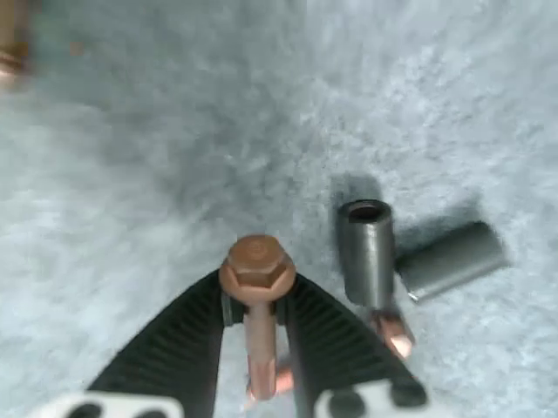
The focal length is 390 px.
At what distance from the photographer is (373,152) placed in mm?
127

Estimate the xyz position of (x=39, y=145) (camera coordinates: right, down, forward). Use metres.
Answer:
(-0.074, -0.020, 0.122)

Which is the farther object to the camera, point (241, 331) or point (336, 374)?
point (241, 331)

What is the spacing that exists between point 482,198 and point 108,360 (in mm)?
161

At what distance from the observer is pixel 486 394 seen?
184 millimetres

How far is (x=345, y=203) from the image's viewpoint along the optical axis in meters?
0.136

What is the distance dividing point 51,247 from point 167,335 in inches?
2.90

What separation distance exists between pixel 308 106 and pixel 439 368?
0.132 m

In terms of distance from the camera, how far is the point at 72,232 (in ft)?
0.452

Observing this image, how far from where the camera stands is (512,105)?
0.397 feet

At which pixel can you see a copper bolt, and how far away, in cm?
(257, 266), 10.4 cm

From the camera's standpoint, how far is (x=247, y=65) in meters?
0.112

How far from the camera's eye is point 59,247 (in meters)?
0.141

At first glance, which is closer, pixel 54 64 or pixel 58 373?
pixel 54 64

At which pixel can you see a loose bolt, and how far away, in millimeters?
(397, 335), 144 millimeters

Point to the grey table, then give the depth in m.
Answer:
(173, 131), 0.121 m

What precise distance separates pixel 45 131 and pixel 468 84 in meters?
0.128

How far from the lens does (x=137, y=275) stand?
14.7 centimetres

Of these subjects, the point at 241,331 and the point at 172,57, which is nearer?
the point at 172,57

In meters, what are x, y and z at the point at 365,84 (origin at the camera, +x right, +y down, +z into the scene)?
(0.026, -0.037, 0.116)
